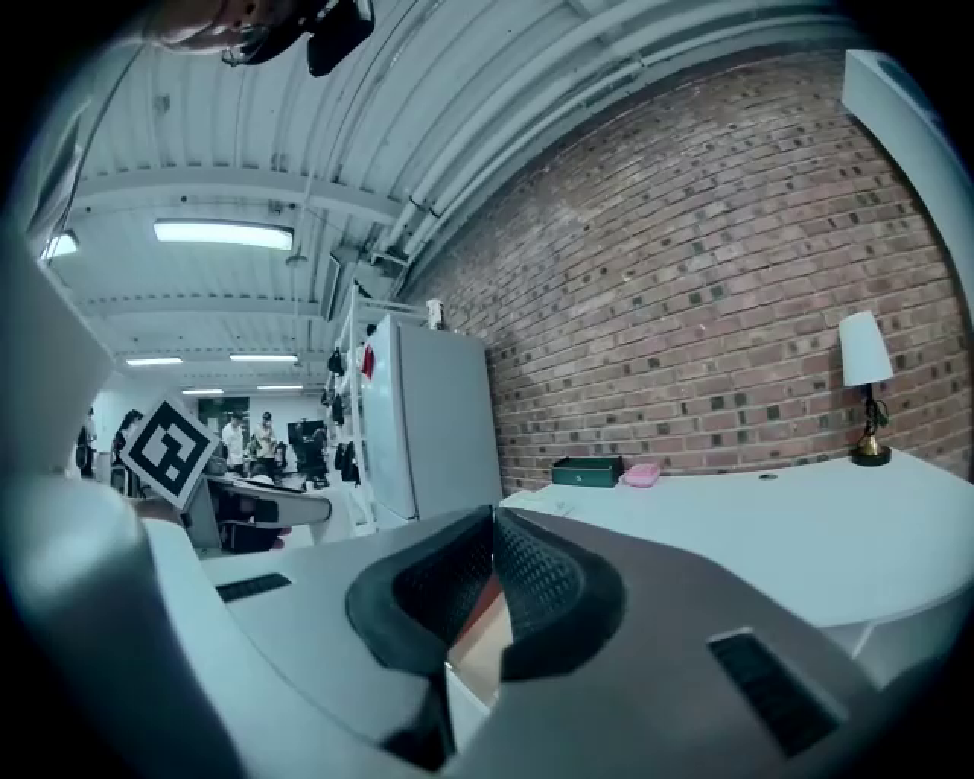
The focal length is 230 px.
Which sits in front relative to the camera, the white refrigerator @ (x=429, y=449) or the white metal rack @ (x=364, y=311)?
white refrigerator
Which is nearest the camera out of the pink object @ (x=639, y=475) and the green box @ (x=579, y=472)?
pink object
